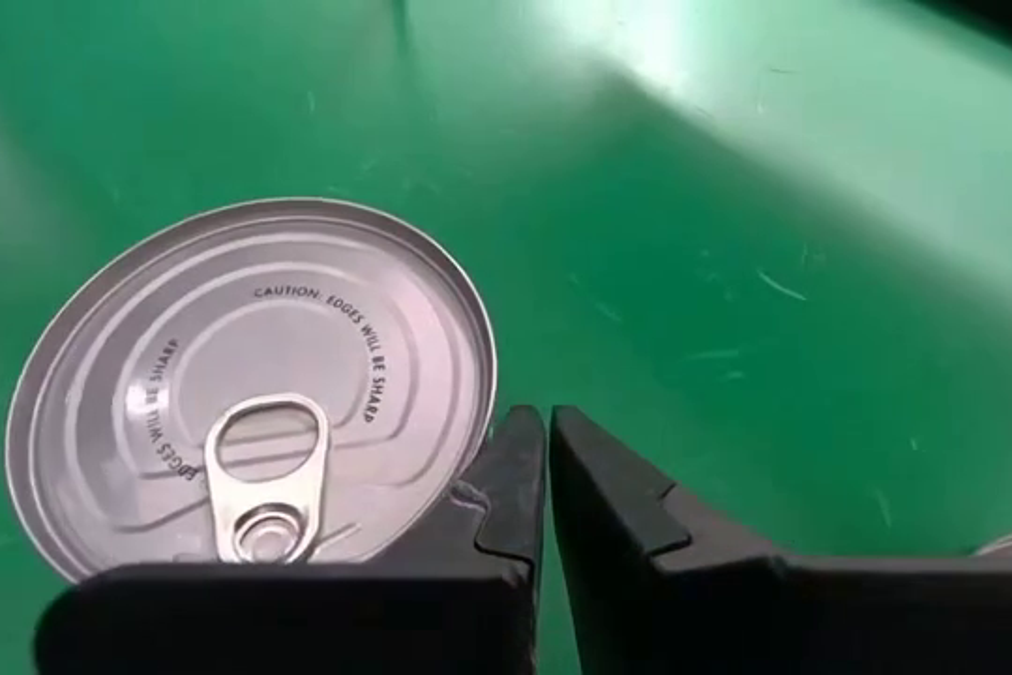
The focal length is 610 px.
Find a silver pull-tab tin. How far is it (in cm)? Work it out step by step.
Location: (267, 512)
Opposite edges: (207, 478), (323, 478)
Span in pixels = 323 − 207 = 116 px
Physical span ≈ 1.9 cm
Depth = focal length × physical span / span in pixels = 610 × 1.9 / 116 = 10.0 cm
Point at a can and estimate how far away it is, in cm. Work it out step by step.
Location: (253, 400)
Opposite edges: (14, 400), (495, 368)
Span in pixels = √((495 − 14)² + (400 − 368)²) = 482 px
Physical span ≈ 8.4 cm
Depth = focal length × physical span / span in pixels = 610 × 8.4 / 482 = 10.6 cm
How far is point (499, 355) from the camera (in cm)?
19.0
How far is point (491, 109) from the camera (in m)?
0.249
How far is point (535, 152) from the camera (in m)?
0.237
